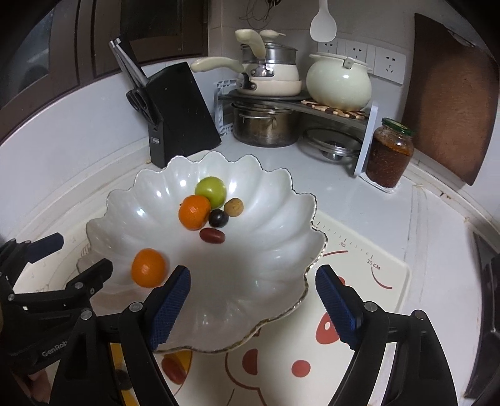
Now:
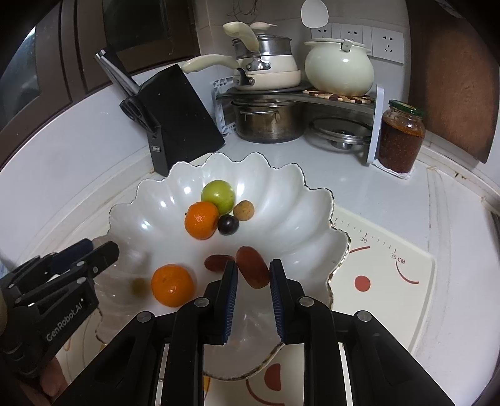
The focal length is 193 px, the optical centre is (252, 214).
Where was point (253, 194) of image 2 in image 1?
[244, 192]
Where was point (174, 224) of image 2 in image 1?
[168, 214]
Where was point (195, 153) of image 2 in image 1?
[192, 149]
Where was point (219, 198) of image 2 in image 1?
[212, 193]
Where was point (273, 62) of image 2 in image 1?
[277, 71]
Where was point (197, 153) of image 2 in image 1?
[194, 149]
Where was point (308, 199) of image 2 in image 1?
[294, 201]
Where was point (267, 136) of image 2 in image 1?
[261, 141]
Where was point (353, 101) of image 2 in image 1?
[347, 115]
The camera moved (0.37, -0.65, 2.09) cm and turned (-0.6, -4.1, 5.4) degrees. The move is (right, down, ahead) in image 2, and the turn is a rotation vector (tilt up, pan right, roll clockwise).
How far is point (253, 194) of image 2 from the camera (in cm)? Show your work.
In image 1: (244, 192)
Lens distortion: small
Without the rotation = (244, 192) rotated by (0.6, 4.1, -5.4) degrees = (256, 190)
Disparity in y = 190 - 194 = -4 px, too small to triangulate
Depth ≈ 27.0 cm
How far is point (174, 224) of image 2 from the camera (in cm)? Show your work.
In image 1: (168, 214)
Lens distortion: too large to triangulate
Depth ≈ 26.8 cm
